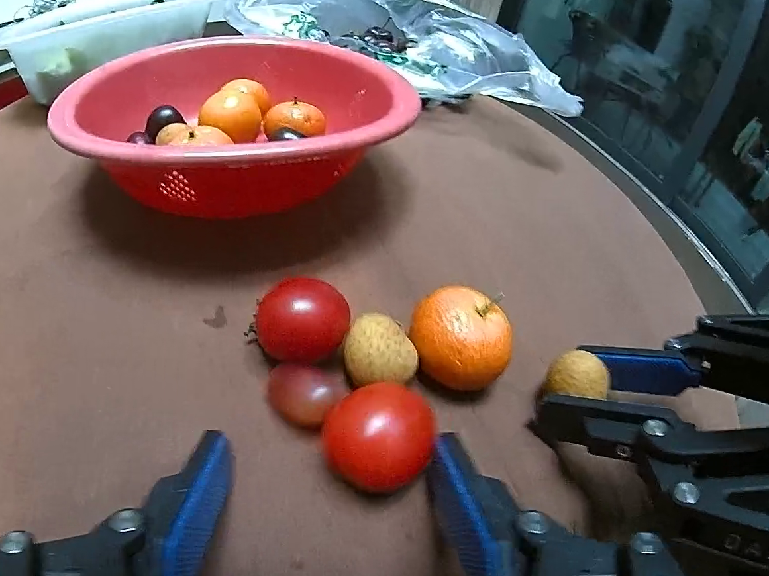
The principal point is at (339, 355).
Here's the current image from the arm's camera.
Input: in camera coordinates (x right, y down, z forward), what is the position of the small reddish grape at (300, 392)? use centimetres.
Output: (-1.0, 1.8, 13.1)
